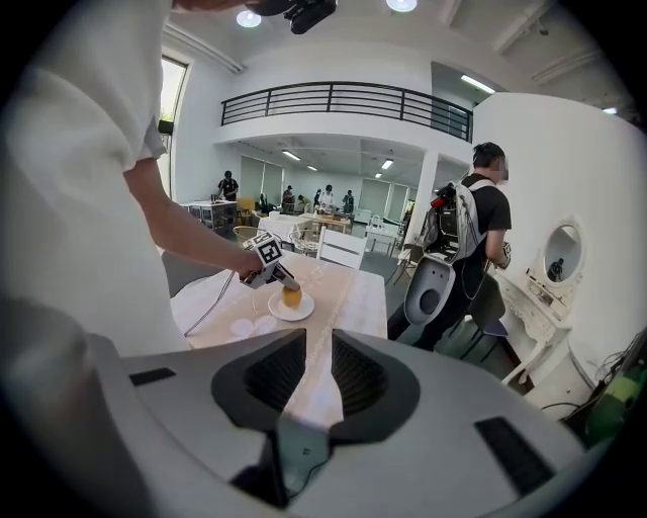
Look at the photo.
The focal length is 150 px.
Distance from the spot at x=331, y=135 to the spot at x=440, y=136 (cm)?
Best guess: 228.1 cm.
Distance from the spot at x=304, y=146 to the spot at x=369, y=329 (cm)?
Best guess: 517.1 cm.
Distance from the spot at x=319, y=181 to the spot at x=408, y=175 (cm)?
Best guess: 330.7 cm.
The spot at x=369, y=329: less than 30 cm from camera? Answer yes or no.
No
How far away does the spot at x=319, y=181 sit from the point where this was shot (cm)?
That's 548.6 cm.
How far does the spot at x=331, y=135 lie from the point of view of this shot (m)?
It's roughly 2.750 m from the lens.
